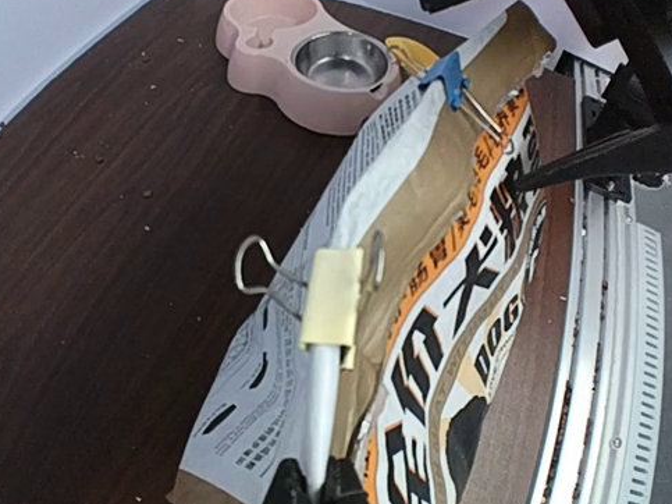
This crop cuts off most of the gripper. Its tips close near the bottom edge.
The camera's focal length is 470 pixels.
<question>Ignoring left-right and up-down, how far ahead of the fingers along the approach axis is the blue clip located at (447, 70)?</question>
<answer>117 millimetres forward.</answer>
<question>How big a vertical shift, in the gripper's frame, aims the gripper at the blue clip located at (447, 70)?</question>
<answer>I'd say 77 millimetres up.</answer>
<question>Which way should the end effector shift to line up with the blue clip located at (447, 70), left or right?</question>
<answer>Right for the blue clip located at (447, 70).</answer>
